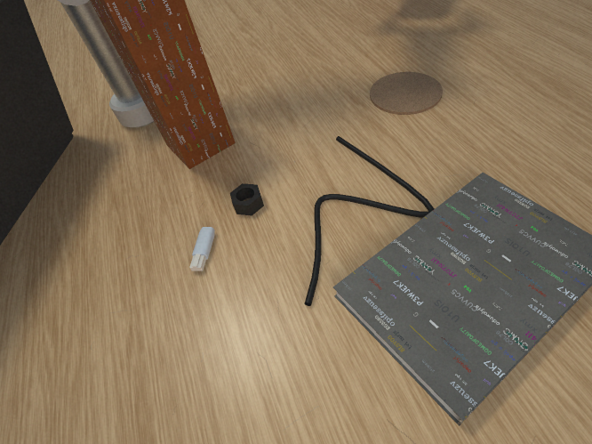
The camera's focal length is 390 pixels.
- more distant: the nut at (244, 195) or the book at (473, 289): The nut.
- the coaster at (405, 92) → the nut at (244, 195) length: 27.1 cm.
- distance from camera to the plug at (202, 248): 40.2 cm.
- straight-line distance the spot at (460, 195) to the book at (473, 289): 10.9 cm.
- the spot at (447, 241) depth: 35.3 cm.
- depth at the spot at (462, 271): 33.1 cm.
